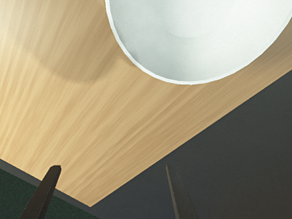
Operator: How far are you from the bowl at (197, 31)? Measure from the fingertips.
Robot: 14.5 centimeters
